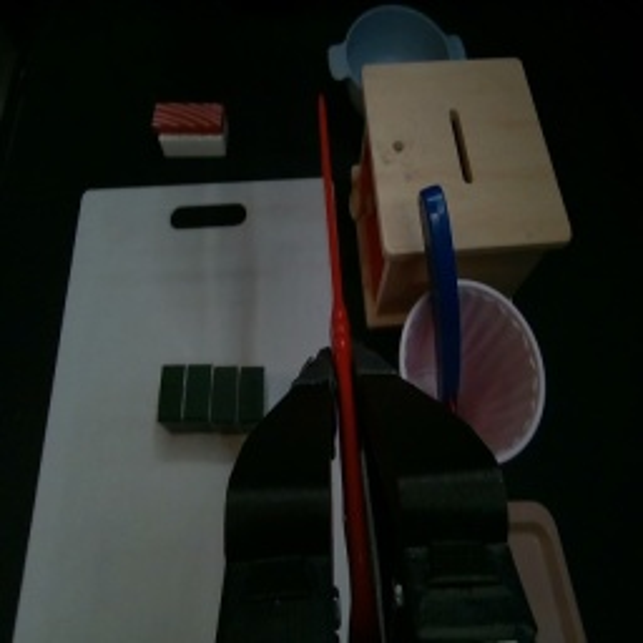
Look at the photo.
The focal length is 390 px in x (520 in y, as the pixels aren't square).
| the point at x=398, y=136 distance from viewpoint | 314 mm |
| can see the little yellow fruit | No |
| farther from lens, the point at x=121, y=614 or the white cutting board seen at x=114, y=302 | The white cutting board seen at x=114, y=302 |
| closer to camera (the point at x=74, y=475 vs the point at x=184, y=144) | The point at x=74, y=475 |
